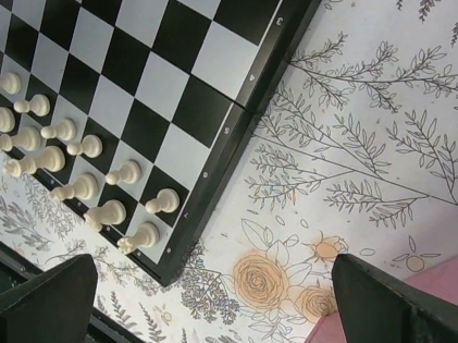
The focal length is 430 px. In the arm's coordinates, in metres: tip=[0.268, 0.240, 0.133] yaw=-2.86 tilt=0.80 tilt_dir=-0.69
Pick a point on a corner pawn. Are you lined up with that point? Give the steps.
Corner pawn: pixel (145, 239)
Where the gripper would land if it went straight down: (318, 202)
Error right in the image ≈ -0.111 m
Error up in the image ≈ -0.032 m
Image right, in the arm's axes = (cos(yaw), sin(yaw)) = (cos(-2.86), sin(-2.86)) = (-0.961, -0.278)
Image up, in the arm's axes = (-sin(yaw), cos(yaw)) = (0.278, -0.961)
Move = error right · image right + error up · image up = -0.111 · (-0.961, -0.278) + (-0.032) · (0.278, -0.961) = (0.098, 0.062) m
Target = tip + move = (0.268, 0.240) + (0.098, 0.062) = (0.366, 0.302) m
Distance to move = √(0.098² + 0.062²) = 0.116 m
Lined up (within 0.02 m)? 0.116 ≥ 0.02, so no
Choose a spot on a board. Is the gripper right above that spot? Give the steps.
Board: pixel (162, 57)
Where the gripper would land if it went straight down: (318, 202)
Error right in the image ≈ -0.092 m
Error up in the image ≈ 0.085 m
Image right, in the arm's axes = (cos(yaw), sin(yaw)) = (cos(-2.86), sin(-2.86)) = (-0.961, -0.278)
Image up, in the arm's axes = (-sin(yaw), cos(yaw)) = (0.278, -0.961)
Move = error right · image right + error up · image up = -0.092 · (-0.961, -0.278) + 0.085 · (0.278, -0.961) = (0.112, -0.056) m
Target = tip + move = (0.268, 0.240) + (0.112, -0.056) = (0.380, 0.184) m
Distance to move = √(0.112² + (-0.056)²) = 0.125 m
Lined up (within 0.02 m)? 0.125 ≥ 0.02, so no
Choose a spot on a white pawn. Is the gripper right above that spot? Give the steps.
White pawn: pixel (128, 173)
Where the gripper would land if it went straight down: (318, 202)
Error right in the image ≈ -0.121 m
Error up in the image ≈ 0.012 m
Image right, in the arm's axes = (cos(yaw), sin(yaw)) = (cos(-2.86), sin(-2.86)) = (-0.961, -0.278)
Image up, in the arm's axes = (-sin(yaw), cos(yaw)) = (0.278, -0.961)
Move = error right · image right + error up · image up = -0.121 · (-0.961, -0.278) + 0.012 · (0.278, -0.961) = (0.120, 0.022) m
Target = tip + move = (0.268, 0.240) + (0.120, 0.022) = (0.388, 0.262) m
Distance to move = √(0.120² + 0.022²) = 0.122 m
Lined up (within 0.02 m)? 0.122 ≥ 0.02, so no
